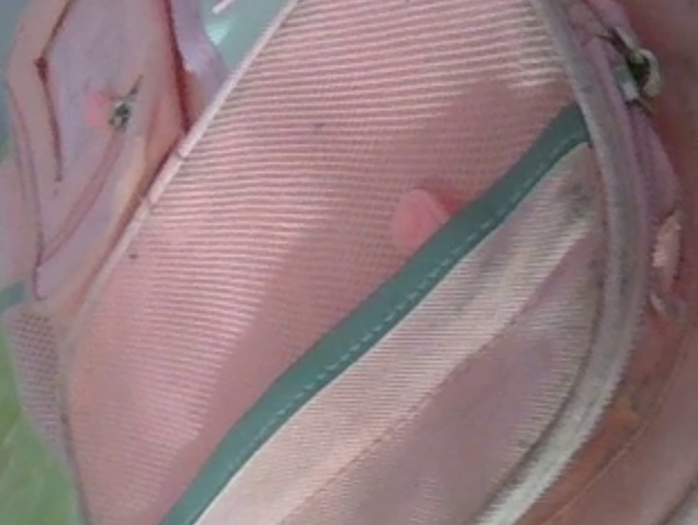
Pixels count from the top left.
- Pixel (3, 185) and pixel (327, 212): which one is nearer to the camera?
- pixel (327, 212)
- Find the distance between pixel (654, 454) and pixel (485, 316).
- around 1.6 inches
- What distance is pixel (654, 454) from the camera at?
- around 5.5 inches
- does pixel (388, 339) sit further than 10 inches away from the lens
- no
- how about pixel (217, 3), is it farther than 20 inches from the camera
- no
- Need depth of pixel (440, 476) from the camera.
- around 6.7 inches
